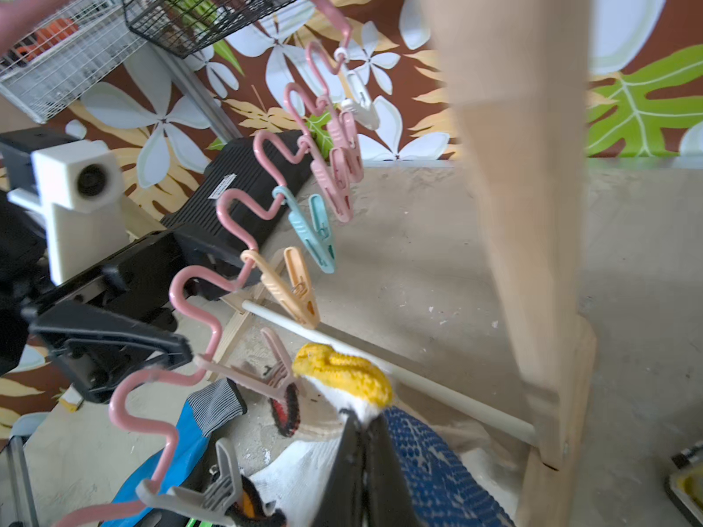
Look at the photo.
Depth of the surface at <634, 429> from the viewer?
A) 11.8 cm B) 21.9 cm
B
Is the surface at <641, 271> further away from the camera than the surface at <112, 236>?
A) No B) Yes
B
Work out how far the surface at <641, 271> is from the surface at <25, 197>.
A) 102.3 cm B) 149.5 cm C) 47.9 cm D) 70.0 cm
C
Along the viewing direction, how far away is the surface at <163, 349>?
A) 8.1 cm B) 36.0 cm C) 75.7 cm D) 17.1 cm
D
